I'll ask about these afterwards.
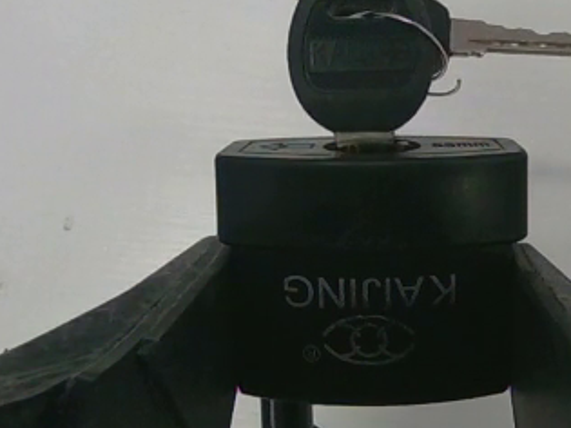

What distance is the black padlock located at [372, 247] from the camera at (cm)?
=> 12.6
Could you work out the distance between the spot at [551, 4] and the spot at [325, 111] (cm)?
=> 18.6
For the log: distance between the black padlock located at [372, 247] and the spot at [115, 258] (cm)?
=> 18.6
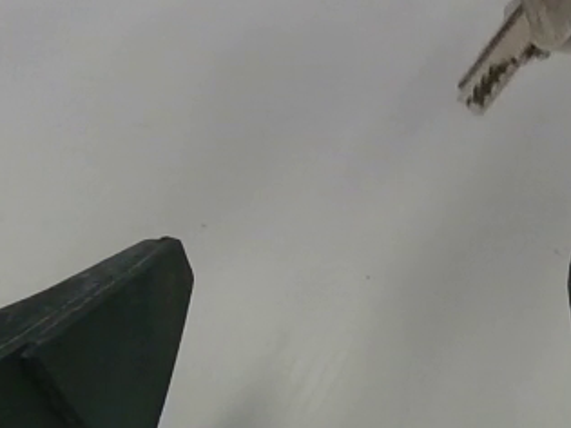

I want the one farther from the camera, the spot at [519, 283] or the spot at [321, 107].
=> spot at [321, 107]
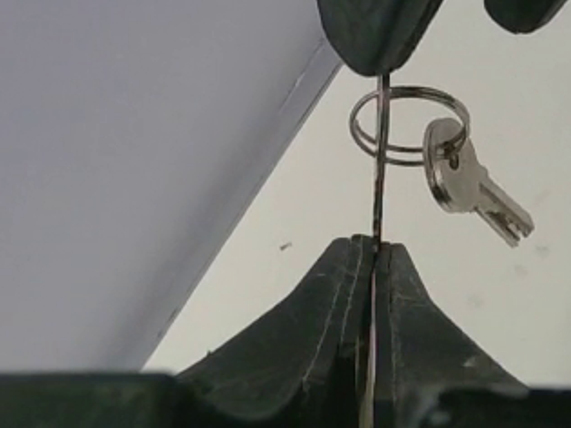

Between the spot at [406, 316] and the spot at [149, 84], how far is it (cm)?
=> 47.9
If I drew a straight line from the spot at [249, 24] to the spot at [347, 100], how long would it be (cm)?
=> 10.1
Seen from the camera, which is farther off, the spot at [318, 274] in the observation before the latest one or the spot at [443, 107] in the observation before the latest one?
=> spot at [443, 107] in the observation before the latest one
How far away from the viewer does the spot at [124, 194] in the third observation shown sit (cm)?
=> 57.6
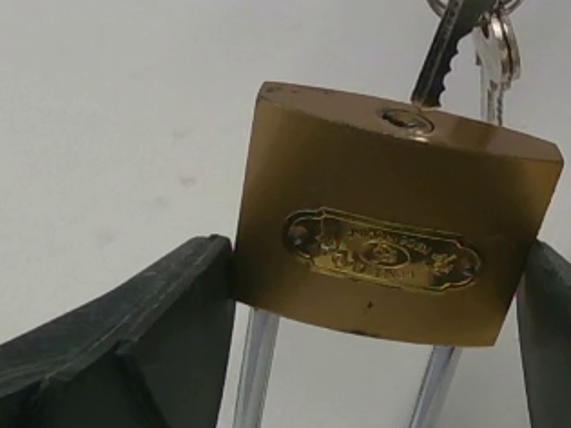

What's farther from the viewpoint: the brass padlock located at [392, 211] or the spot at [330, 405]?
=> spot at [330, 405]
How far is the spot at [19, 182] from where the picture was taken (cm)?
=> 39.3
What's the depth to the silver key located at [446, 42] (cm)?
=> 12.7
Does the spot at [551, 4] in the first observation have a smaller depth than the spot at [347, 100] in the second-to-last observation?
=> Yes
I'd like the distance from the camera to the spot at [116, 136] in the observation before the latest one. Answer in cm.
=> 55.5
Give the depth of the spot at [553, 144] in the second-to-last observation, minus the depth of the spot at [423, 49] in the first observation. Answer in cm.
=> 24.7
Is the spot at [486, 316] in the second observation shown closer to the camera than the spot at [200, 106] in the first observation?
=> No
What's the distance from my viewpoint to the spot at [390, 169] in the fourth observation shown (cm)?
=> 12.3
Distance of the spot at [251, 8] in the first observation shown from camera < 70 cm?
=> Yes
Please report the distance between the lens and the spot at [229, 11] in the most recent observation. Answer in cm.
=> 41.7
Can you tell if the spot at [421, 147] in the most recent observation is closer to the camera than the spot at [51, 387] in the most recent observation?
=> No
